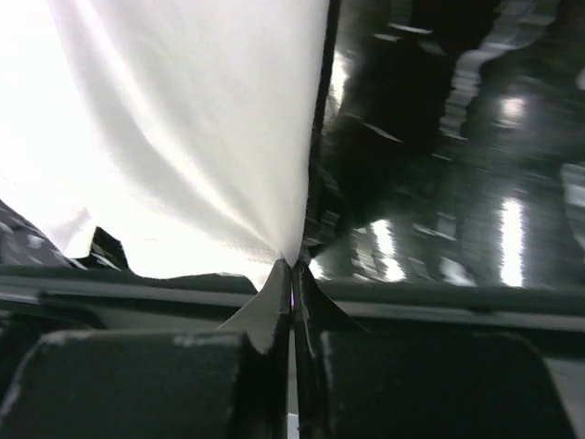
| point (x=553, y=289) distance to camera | 12 cm |
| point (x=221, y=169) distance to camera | 13 cm |
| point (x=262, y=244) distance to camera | 15 cm |
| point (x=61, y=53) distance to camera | 12 cm |
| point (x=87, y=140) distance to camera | 14 cm |
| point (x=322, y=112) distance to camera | 10 cm |
